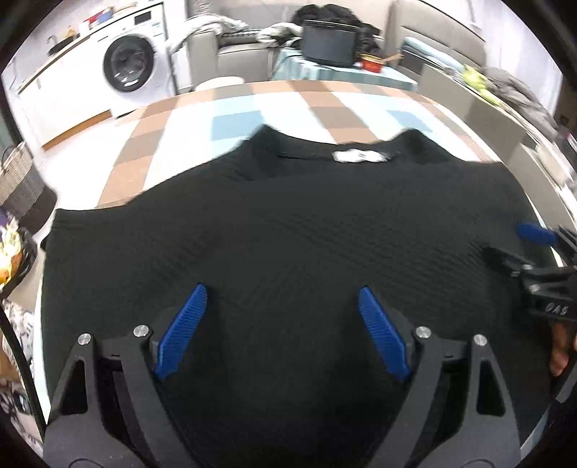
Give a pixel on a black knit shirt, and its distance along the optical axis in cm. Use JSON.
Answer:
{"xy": [281, 223], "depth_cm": 14.5}

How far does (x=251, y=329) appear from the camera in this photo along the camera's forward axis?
107 mm

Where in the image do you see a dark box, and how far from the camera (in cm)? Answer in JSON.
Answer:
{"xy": [328, 43], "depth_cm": 69.9}

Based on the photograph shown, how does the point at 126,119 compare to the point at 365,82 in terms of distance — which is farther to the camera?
the point at 365,82

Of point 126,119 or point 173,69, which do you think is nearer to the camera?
point 126,119

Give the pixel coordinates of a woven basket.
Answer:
(21, 179)

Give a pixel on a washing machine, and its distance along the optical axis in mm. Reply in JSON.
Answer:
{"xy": [133, 66], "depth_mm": 1248}

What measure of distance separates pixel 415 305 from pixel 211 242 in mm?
130

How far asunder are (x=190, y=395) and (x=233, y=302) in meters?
0.060

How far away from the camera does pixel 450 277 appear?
4.38 inches

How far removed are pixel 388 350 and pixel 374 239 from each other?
0.251 ft

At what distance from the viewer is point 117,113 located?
156.9 centimetres

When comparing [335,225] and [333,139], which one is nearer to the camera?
[335,225]

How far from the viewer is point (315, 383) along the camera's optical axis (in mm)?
90

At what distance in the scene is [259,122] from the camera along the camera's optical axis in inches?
10.04

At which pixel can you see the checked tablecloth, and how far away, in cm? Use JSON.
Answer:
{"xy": [230, 119], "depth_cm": 26.1}

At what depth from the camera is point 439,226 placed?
0.136 meters

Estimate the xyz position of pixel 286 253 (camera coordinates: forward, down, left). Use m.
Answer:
(0.133, 0.015, -0.003)

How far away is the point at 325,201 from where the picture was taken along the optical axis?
15.5 centimetres

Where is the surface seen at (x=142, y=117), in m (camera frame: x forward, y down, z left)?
(0.289, -0.189, 0.235)

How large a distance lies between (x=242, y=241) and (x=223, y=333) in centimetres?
5.8

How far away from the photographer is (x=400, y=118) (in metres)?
0.297
